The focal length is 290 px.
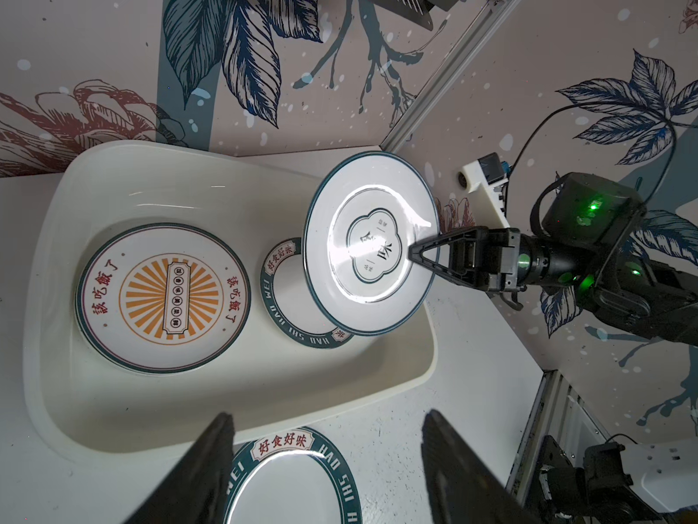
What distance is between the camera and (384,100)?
0.724m

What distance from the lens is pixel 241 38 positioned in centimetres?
39.3

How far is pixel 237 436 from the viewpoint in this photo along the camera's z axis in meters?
0.252

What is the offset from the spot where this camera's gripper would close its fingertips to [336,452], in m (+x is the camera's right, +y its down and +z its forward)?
(-0.010, 0.171, 0.275)

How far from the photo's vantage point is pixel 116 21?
291mm

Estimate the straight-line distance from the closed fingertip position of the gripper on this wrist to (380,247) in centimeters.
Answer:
24.8

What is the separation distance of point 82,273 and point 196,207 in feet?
0.553

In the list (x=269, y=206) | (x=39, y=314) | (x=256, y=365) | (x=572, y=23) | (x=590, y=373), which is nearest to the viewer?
(x=39, y=314)

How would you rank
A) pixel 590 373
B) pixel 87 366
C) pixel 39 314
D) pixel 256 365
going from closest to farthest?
pixel 39 314, pixel 87 366, pixel 256 365, pixel 590 373

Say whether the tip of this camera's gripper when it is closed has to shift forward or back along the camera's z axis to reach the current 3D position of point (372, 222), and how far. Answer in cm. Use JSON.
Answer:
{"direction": "forward", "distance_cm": 22.6}

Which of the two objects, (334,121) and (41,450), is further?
(334,121)

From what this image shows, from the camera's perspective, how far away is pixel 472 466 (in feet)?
0.243

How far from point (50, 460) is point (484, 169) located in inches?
19.85

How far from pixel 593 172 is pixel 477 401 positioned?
48.7cm

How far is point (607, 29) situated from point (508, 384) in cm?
65.7

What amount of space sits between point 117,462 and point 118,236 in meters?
0.228

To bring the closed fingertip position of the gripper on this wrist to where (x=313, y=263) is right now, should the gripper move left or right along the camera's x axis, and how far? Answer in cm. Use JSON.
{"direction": "left", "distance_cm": 2.5}

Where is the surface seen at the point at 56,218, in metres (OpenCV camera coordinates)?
(-0.271, -0.037, 0.250)

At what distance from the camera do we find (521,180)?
0.721m

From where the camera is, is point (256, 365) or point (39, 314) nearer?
point (39, 314)

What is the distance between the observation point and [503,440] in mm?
571

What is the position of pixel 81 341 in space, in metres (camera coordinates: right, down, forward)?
(-0.275, 0.076, 0.283)

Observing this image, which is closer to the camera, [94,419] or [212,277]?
[94,419]

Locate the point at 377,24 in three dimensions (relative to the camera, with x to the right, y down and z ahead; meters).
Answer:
(0.048, -0.398, 0.526)

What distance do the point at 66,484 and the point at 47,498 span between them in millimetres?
13

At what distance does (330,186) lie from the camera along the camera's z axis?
0.277 meters

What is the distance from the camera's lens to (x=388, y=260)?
0.338m
